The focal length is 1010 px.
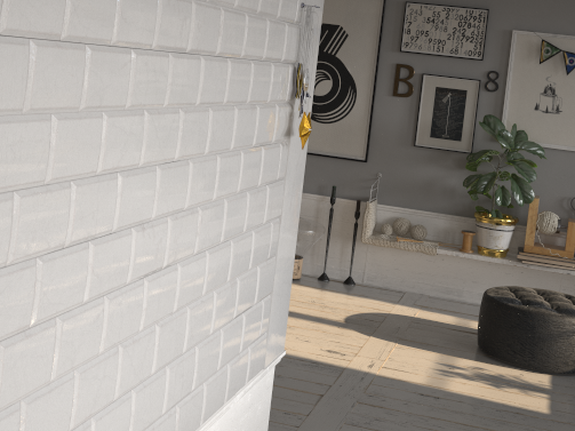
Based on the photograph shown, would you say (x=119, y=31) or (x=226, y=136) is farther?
(x=226, y=136)

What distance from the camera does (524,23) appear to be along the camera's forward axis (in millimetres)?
7001

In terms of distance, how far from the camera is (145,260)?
214 cm

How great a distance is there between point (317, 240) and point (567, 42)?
2.23 m

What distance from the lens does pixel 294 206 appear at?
10.9ft

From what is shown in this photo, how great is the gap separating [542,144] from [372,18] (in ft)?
4.92

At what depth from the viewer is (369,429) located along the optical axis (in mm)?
4589

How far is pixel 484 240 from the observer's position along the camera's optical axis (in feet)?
22.9

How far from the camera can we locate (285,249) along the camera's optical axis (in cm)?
328

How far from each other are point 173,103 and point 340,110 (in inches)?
209

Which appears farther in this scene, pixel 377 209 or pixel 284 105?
pixel 377 209

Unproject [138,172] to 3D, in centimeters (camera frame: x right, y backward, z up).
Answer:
(-30, -204, 9)

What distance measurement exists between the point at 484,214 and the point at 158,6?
17.7 ft

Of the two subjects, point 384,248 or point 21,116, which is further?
point 384,248

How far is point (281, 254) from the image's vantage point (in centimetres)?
325

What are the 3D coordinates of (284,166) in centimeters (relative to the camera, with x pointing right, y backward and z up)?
(-1, -311, 15)

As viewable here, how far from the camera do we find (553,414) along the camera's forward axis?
5.09m

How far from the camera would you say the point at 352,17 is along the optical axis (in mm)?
7292

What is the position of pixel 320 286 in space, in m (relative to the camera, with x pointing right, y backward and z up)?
(0.23, -7.28, -0.49)

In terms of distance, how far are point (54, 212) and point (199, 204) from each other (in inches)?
28.9

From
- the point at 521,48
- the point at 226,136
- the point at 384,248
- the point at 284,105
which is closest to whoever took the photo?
the point at 226,136

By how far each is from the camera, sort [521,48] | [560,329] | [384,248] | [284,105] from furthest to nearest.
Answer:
[384,248] > [521,48] > [560,329] > [284,105]

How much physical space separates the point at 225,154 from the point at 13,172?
104 centimetres
